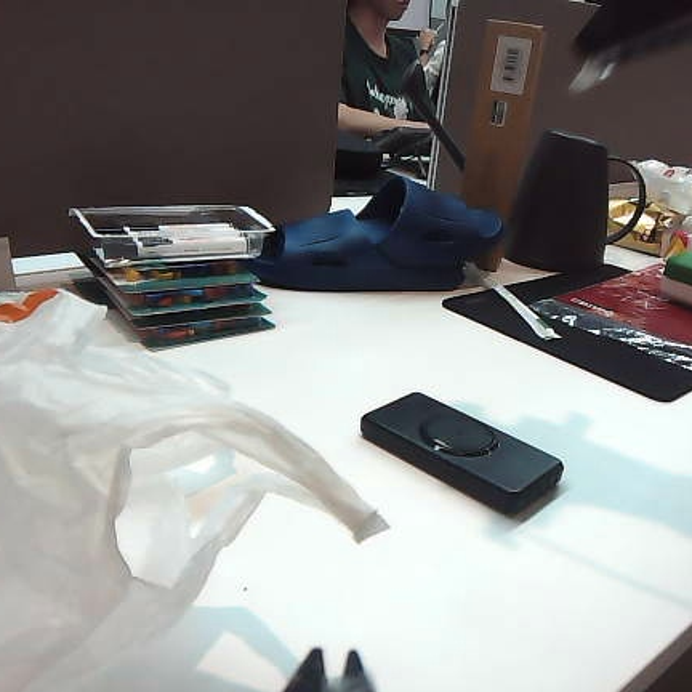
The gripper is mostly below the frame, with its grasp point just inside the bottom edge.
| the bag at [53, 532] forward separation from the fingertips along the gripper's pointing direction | 13.0 centimetres |
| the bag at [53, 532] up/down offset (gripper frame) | down 8.7 centimetres |
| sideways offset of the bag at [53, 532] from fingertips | left 11.2 centimetres |
